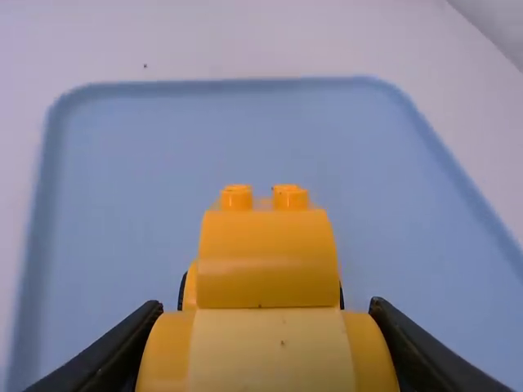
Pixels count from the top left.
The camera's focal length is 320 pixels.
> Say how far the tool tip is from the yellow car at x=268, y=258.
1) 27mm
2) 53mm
1
